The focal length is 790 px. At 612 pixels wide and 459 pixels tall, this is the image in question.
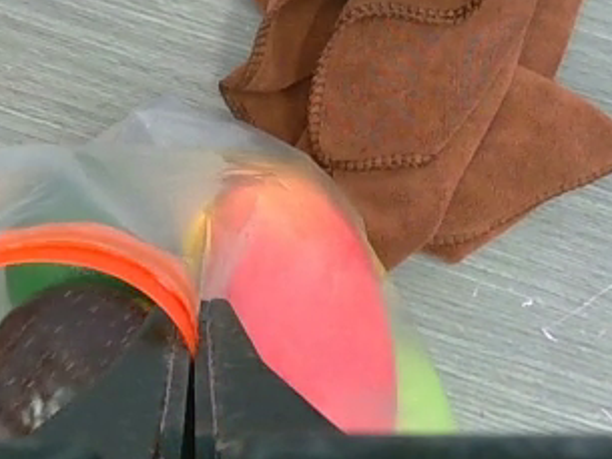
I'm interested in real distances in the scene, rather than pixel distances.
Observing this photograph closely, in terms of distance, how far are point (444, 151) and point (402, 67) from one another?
0.134 feet

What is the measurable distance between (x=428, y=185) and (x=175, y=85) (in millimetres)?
131

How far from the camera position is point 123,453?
0.249ft

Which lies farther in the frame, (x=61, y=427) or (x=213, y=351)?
(x=213, y=351)

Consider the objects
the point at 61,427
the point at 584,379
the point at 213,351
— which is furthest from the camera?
the point at 584,379

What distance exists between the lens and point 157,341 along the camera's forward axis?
4.59 inches

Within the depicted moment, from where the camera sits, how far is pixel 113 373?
4.01 inches

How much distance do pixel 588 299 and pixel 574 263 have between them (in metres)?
0.02

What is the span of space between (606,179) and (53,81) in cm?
27.7

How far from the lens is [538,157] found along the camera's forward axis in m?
0.37

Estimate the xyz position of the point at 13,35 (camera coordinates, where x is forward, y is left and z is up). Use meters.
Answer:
(0.373, 0.144, 0.096)

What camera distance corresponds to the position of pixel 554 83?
0.38m

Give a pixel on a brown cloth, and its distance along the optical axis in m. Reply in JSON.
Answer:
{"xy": [426, 31], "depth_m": 0.342}

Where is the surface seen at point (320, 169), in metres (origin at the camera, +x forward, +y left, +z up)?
(0.357, -0.005, 0.027)

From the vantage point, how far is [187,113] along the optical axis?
14.97 inches

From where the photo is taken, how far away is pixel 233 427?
0.279 feet

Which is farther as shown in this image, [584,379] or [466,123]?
[584,379]

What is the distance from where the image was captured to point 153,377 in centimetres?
10.1
